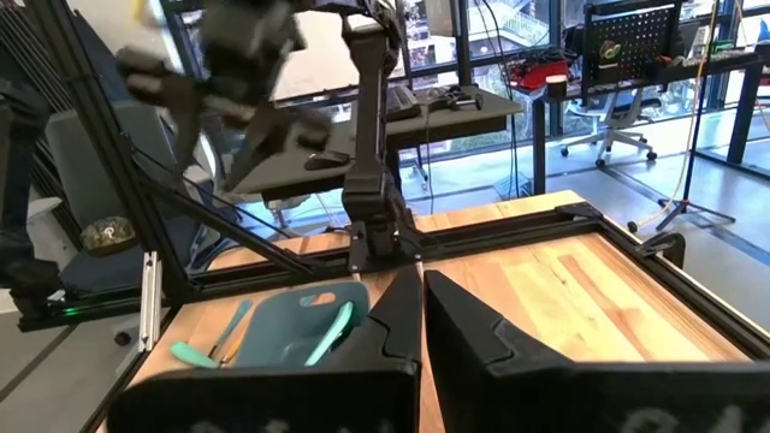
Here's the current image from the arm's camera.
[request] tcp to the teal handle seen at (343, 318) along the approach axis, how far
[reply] About 321mm along the axis.
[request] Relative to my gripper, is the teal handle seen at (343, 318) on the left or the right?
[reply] Left, judging by the image.
